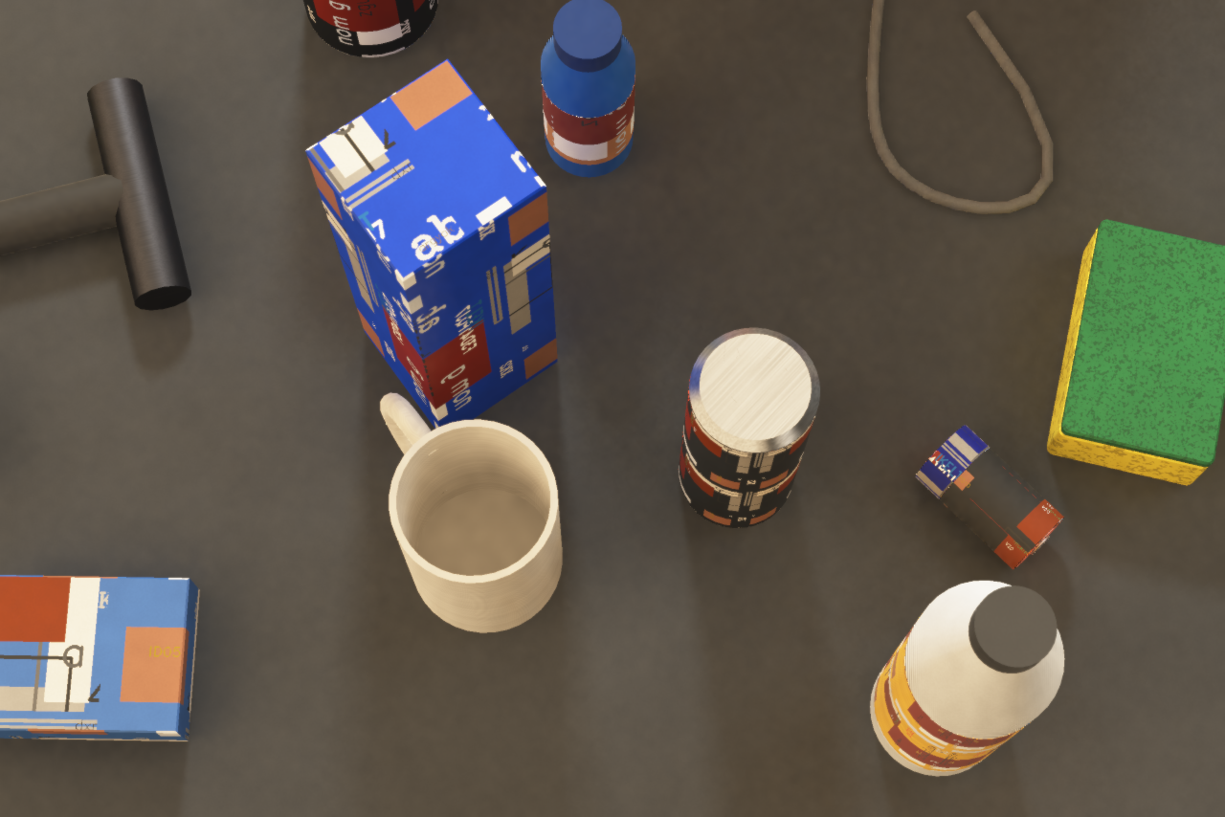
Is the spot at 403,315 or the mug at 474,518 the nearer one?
Going with the spot at 403,315.
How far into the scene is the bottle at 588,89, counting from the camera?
The depth is 936 millimeters.
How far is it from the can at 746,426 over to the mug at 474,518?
About 175 millimeters.
